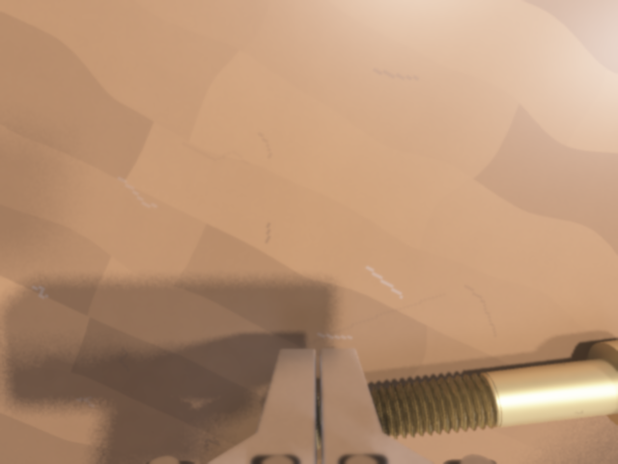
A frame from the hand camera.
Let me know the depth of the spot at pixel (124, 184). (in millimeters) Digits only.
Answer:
96
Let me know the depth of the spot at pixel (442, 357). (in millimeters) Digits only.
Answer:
107
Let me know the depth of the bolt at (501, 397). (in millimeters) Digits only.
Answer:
94
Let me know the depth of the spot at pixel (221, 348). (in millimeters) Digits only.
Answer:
106
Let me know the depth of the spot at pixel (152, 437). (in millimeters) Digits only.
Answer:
112
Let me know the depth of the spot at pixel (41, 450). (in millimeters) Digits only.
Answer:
113
